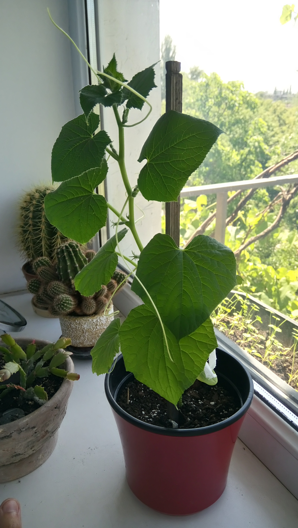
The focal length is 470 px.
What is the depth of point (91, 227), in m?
0.500
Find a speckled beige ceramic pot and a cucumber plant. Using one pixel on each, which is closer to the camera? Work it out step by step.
Speckled beige ceramic pot: pixel (85, 328), depth ~ 85.2 cm
Cucumber plant: pixel (161, 263), depth ~ 45.3 cm
Depths: 45.3 < 85.2
Closer to the camera: cucumber plant
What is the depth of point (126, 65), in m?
1.001
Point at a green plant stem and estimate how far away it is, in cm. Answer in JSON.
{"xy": [126, 179], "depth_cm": 50.2}
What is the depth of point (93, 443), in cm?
70.9
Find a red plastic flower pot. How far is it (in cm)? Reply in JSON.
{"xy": [179, 451], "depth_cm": 52.0}
